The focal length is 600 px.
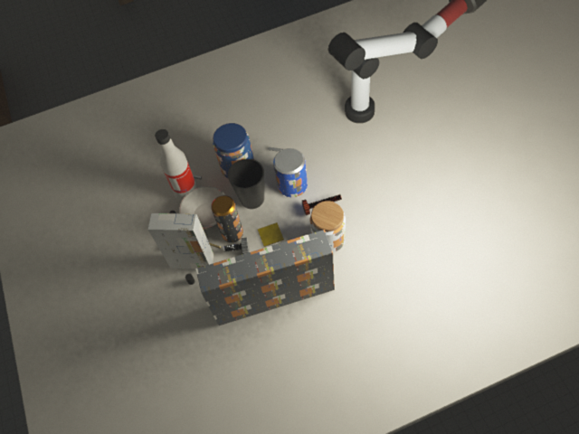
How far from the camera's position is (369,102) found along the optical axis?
5.075 ft

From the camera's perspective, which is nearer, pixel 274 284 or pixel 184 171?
pixel 274 284

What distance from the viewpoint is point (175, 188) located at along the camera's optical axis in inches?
56.33

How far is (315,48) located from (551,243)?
834 mm

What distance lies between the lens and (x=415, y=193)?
1437mm

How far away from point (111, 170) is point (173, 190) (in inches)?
8.38

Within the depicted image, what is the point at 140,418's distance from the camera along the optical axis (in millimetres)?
1223

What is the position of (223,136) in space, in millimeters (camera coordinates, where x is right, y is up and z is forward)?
(-155, 191, 1411)

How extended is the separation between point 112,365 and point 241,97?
78.1 centimetres

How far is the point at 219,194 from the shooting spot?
1.454 m

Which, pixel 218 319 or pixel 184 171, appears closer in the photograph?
pixel 218 319

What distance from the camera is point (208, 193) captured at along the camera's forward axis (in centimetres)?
146.4

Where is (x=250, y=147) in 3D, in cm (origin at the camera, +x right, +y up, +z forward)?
(-9.5, 16.7, 143.7)

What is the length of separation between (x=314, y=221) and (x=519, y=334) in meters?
0.490

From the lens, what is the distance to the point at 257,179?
144.3 centimetres

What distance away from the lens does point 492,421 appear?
1.829 metres
